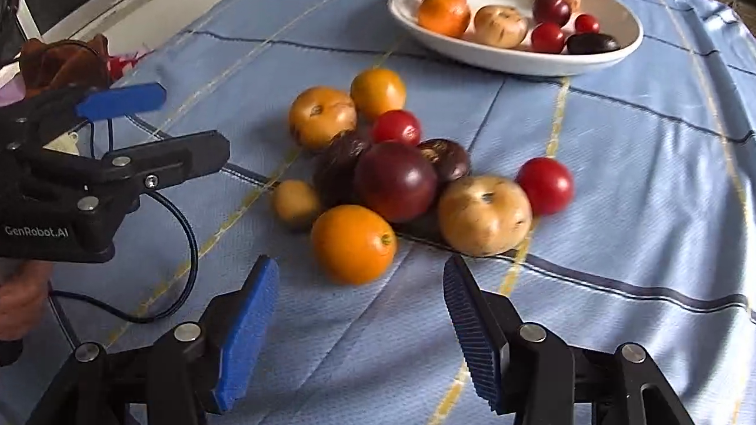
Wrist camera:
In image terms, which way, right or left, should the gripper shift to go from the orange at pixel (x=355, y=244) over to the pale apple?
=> right
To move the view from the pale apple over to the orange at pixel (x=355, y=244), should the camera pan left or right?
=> left
